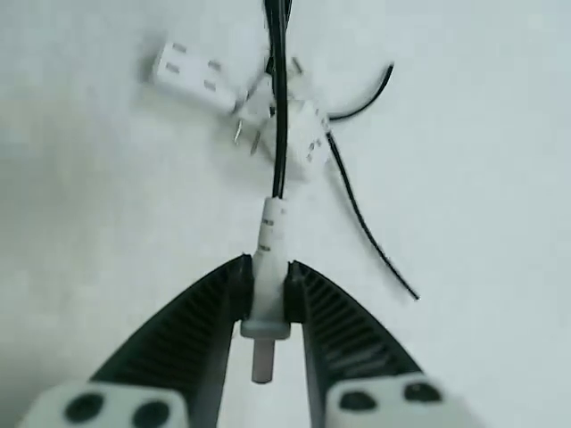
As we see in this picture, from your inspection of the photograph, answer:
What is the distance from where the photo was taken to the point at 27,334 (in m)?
0.215

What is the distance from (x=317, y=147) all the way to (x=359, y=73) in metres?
0.066

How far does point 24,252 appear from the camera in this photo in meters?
0.216

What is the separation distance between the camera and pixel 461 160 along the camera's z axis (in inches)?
11.58

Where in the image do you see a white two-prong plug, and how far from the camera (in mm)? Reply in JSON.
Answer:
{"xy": [265, 299], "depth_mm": 123}

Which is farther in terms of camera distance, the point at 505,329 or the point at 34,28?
the point at 505,329

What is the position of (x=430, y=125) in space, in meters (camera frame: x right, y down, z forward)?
(0.106, -0.059, 0.288)

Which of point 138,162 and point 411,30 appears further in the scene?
point 411,30

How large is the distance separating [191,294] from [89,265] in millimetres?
141

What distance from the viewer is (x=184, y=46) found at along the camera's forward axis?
243 millimetres

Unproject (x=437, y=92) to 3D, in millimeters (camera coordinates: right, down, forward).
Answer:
(113, -83, 292)

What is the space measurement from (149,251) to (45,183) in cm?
6.6

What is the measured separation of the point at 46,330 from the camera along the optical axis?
0.714 feet

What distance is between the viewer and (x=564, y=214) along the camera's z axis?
0.319 meters

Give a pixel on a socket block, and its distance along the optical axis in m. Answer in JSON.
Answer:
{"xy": [188, 72], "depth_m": 0.224}

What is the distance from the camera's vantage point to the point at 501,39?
1.017 ft

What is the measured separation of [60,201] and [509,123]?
312 millimetres

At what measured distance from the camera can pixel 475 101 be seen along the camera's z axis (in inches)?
11.81
